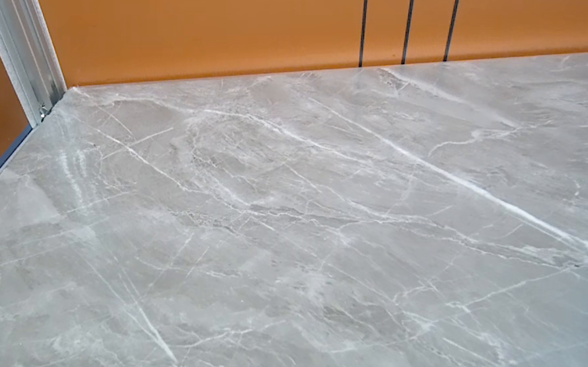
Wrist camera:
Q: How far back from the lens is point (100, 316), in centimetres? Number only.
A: 21.7
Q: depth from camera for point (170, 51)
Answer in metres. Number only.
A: 0.463
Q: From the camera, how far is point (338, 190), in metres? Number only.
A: 0.294
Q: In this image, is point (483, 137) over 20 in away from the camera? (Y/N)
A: N
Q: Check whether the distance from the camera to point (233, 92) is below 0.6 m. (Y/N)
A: Y
